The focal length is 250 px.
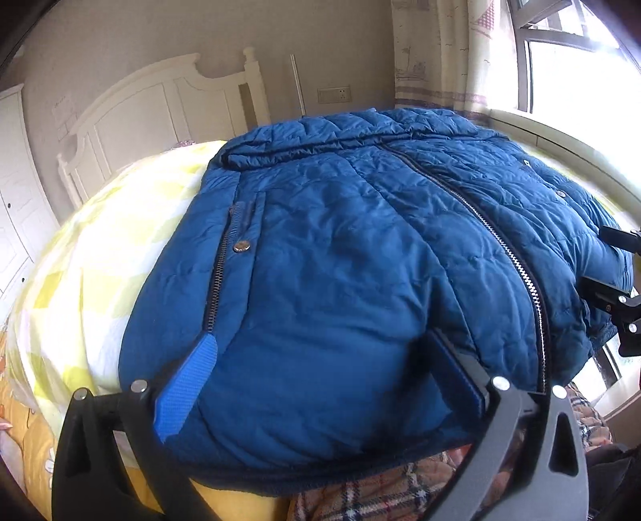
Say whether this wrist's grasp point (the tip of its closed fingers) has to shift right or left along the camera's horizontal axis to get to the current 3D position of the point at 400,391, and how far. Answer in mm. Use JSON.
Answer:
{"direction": "right", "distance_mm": 33}

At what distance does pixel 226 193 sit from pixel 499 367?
0.281 m

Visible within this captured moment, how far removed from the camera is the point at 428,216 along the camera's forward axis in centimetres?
14.8

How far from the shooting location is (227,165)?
0.327 meters

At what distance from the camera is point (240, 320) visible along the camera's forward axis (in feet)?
0.376

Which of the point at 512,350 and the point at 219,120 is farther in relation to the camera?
the point at 219,120

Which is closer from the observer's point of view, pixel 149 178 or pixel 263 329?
pixel 263 329

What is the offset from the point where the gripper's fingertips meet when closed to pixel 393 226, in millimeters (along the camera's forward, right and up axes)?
(14, 45, 58)

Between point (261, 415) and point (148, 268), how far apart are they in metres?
0.198

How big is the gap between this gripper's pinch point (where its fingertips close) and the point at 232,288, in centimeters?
5.3

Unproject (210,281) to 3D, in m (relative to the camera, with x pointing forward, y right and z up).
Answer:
(0.143, -0.068, -0.011)

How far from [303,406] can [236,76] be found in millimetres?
1337

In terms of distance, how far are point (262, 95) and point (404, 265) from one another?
4.085 ft

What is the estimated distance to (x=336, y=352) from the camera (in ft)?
0.318

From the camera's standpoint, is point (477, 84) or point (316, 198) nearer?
point (316, 198)

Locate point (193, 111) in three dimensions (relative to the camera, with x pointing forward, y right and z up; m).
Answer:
(0.981, -0.652, 0.792)

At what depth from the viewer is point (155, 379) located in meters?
0.066

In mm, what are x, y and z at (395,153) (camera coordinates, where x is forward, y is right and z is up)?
(279, 95, 139)

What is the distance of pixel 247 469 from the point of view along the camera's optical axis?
0.071 m

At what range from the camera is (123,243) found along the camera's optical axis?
22.3cm

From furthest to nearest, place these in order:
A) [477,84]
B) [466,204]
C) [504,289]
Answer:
[477,84] > [466,204] > [504,289]

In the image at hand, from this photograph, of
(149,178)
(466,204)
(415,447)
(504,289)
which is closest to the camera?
(415,447)

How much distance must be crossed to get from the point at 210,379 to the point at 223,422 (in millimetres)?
21

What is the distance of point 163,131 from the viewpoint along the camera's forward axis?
3.313 ft

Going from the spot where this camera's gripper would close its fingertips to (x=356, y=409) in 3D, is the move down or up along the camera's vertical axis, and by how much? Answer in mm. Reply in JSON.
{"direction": "down", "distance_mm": 23}

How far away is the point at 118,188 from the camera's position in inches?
11.87

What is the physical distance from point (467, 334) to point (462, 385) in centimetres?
3.1
